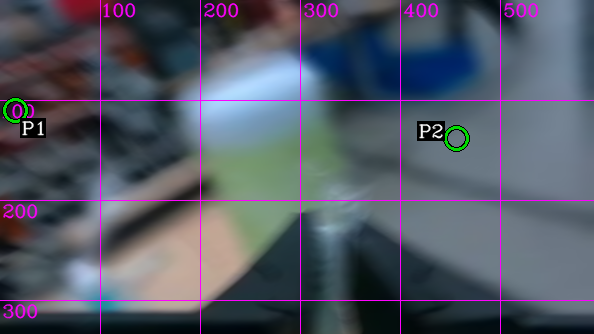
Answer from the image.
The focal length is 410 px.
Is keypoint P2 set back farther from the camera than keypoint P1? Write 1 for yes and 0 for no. 1
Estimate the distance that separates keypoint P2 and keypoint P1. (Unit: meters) 2.31
